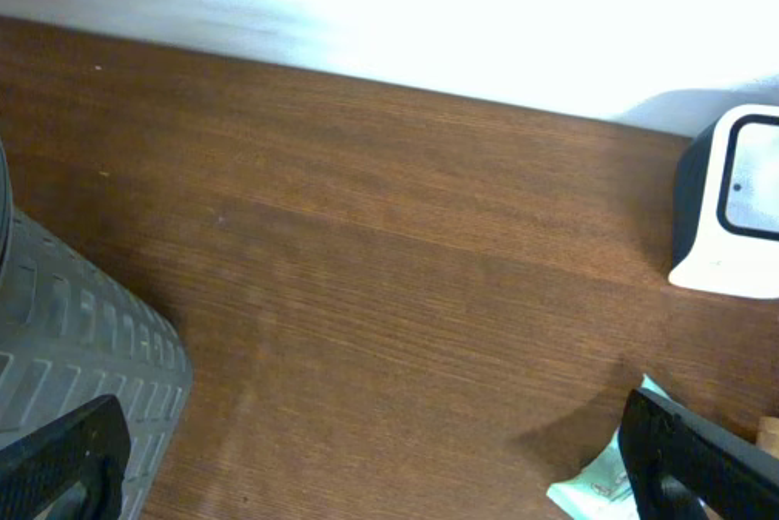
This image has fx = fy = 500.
> Which way is the grey basket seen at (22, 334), left or right of the gripper jaws?
left
> What forward distance along the gripper's axis separates the fingertips from the grey basket?
about 7.8 centimetres
